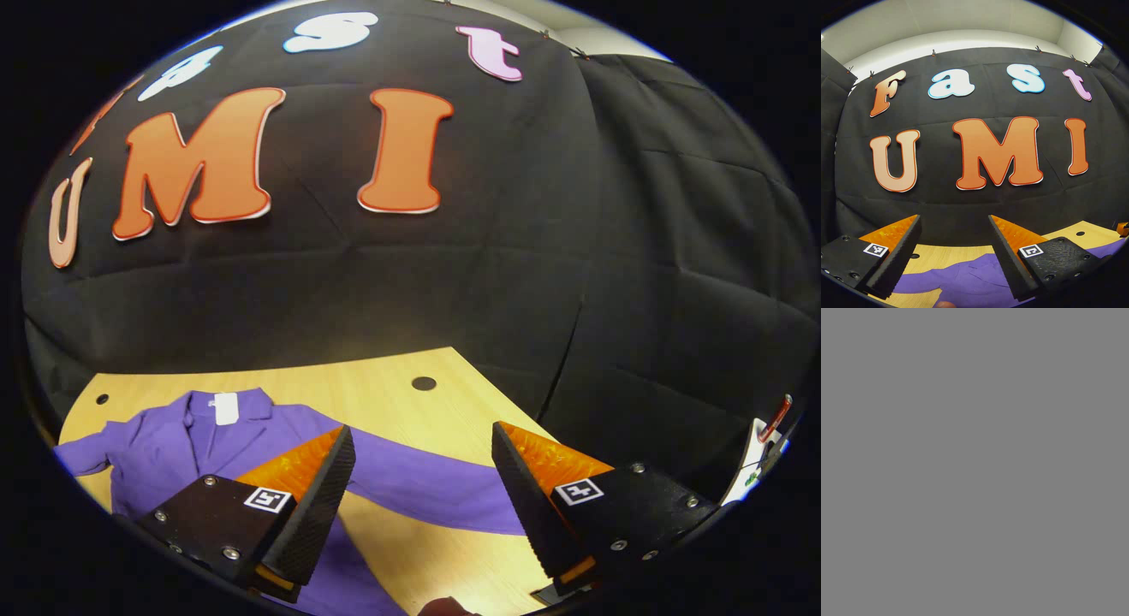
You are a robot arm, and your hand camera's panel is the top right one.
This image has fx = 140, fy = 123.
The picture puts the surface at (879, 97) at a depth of 62.8 cm.
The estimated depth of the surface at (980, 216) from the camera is 57.0 cm.
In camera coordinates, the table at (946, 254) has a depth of 50.7 cm.
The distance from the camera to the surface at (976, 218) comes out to 57.1 cm.
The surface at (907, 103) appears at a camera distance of 63.0 cm.
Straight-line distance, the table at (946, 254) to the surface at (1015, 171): 58.2 cm.
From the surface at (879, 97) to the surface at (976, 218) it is 95.7 cm.
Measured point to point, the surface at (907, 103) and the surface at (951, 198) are 60.4 cm apart.
